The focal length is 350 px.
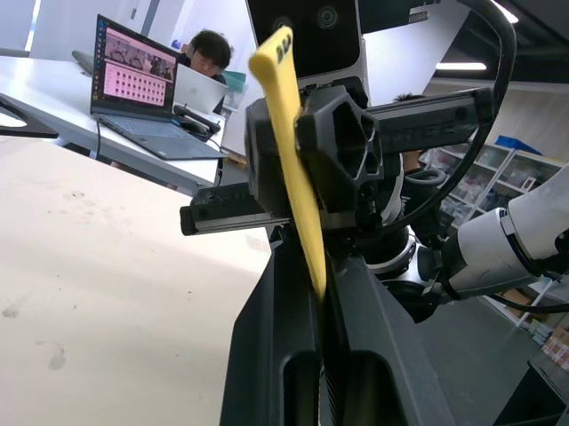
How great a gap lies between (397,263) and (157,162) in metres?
0.70

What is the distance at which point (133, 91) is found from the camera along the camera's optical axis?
95.4cm

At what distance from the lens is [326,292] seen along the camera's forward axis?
2.79 inches

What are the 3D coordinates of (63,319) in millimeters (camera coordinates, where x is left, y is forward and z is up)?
(165, 270, -81)

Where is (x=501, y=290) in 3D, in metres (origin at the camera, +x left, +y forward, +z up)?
(-0.178, 0.272, -0.060)

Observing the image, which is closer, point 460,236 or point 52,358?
point 52,358

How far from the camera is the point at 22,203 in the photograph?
1.252 ft

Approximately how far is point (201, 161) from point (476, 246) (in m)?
0.82

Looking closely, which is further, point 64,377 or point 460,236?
point 460,236

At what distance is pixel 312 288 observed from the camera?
0.07m

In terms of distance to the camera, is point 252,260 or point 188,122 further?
point 188,122

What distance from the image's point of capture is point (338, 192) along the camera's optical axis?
7.6 cm

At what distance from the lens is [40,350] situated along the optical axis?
0.24 metres

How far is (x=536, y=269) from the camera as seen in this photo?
0.796ft

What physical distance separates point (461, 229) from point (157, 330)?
281 mm

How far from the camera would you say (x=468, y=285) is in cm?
28.4

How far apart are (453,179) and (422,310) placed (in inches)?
6.94

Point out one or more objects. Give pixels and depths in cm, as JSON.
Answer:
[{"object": "strap", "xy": [292, 151], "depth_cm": 6.2}]
